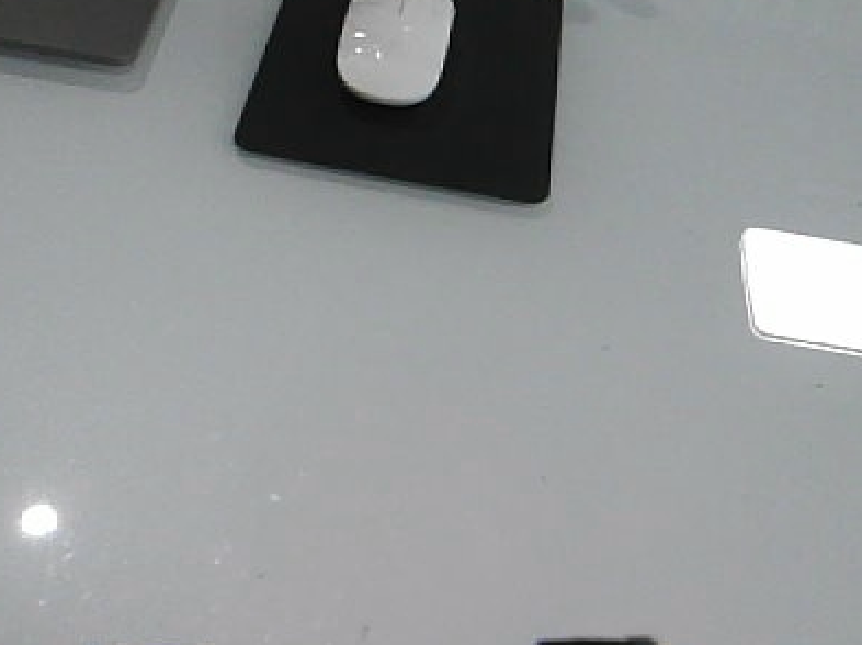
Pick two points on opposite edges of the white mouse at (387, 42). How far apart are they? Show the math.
Real size ≈ 5.6 cm
Endpoints: (343, 33), (444, 55)
Apparent size = √((444 - 343)² + (55 - 33)²) = 103 px
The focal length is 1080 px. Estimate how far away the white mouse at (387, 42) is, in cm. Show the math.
Depth = focal length · real size / apparent size = 1080 · 5.6 / 103 = 58.7 cm
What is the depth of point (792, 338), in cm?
51.2
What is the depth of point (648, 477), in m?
0.453
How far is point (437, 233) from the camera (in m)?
0.530
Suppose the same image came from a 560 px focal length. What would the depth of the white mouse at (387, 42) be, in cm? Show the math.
Depth = focal length · real size / apparent size = 560 · 5.6 / 103 = 30.4 cm
